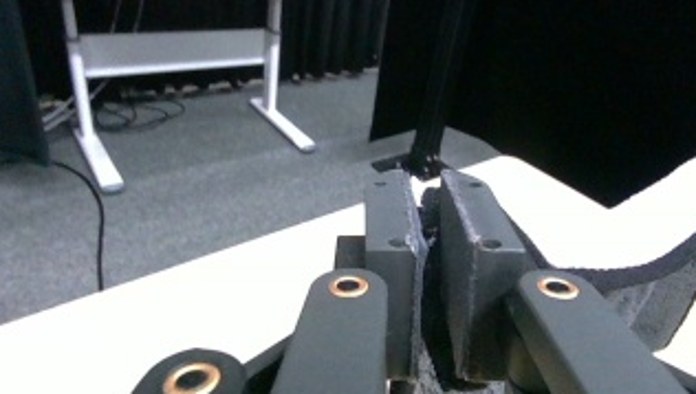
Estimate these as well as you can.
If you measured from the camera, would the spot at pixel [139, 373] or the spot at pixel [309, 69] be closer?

the spot at pixel [139, 373]

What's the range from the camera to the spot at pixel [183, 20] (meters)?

2.10m

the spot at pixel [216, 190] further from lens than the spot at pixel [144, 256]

yes

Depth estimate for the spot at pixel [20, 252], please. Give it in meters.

1.40m

